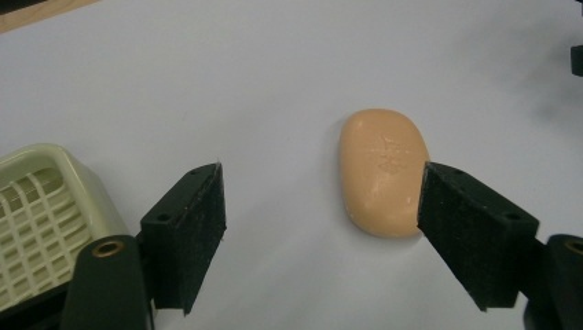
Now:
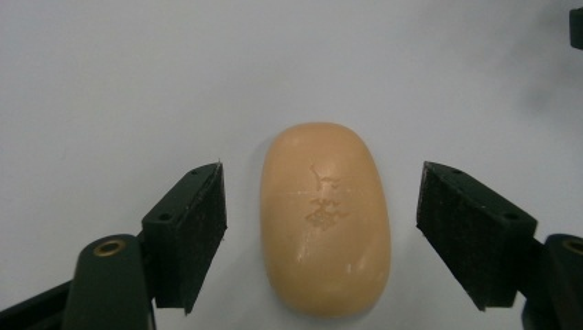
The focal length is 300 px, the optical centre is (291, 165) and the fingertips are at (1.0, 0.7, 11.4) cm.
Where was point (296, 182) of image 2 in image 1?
[370, 143]
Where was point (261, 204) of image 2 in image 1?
[341, 160]
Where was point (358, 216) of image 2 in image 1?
[414, 168]
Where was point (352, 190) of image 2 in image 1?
[410, 152]
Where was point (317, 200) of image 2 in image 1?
[385, 156]
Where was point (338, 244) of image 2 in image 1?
[401, 184]
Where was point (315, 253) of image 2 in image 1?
[385, 188]
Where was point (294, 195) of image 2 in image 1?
[369, 151]
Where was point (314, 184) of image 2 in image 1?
[382, 146]
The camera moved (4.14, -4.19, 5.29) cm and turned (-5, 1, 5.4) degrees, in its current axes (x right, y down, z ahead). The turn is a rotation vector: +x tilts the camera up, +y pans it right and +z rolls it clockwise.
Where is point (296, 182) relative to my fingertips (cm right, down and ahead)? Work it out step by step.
Match in image 1: (370, 143)
Lens distortion: small
With the camera's turn undone = (370, 143) rotated by (5, -1, -5.4) degrees = (362, 109)
Shift in y = 109 - 182 = -73 px
Pixels from centre = 109 - 165 = -56 px
Depth = (focal length * move down - pixels from centre * move ahead) / shift = (300 * (-4.19) - (-56) * 5.29) / (-73) = (-1257 - (-296.24)) / (-73) = -960.76 / (-73) = 13.2 cm
Right of the camera = (x - centre x) * depth / focal length = (296 - 291) * 13.2 / 300 = 0.2 cm
Down from the camera = (y - centre y) * depth / focal length = (182 - 165) * 13.2 / 300 = 0.7 cm
From the fingertips = (right, down, depth) - fingertips = (0.2, 0.7, 13.2) - (1.0, 0.7, 11.4) = (-0.8, 0.0, 1.8) cm
Between the fingers? no
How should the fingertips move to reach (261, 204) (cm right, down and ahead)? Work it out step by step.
Match in image 1: (341, 160)
Lens distortion: small
With the camera's turn undone = (341, 160) rotated by (5, -1, -5.4) degrees = (334, 129)
Shift in y = 129 - 204 = -75 px
Pixels from centre = 129 - 165 = -36 px
Depth = (focal length * move down - pixels from centre * move ahead) / shift = (300 * (-4.19) - (-36) * 5.29) / (-75) = (-1257 - (-190.44)) / (-75) = -1066.56 / (-75) = 14.2 cm
Right of the camera = (x - centre x) * depth / focal length = (261 - 291) * 14.2 / 300 = -1.4 cm
Down from the camera = (y - centre y) * depth / focal length = (204 - 165) * 14.2 / 300 = 1.8 cm
From the fingertips = (right, down, depth) - fingertips = (-1.4, 1.8, 14.2) - (1.0, 0.7, 11.4) = (-2.4, 1.1, 2.8) cm
Between the fingers? no
